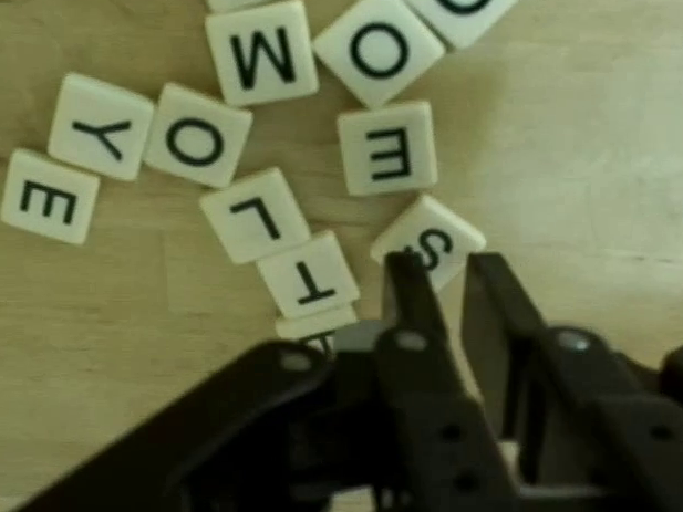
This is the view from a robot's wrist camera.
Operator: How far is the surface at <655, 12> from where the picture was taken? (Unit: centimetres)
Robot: 15.5 cm
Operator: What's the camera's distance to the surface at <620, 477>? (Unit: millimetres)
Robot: 96 mm
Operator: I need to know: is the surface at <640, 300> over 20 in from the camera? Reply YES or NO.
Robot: NO
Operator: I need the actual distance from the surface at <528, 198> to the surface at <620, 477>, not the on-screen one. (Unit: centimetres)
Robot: 9.0 cm
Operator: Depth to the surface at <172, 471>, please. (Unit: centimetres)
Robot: 9.6 cm
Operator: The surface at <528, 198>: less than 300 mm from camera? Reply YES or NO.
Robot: YES
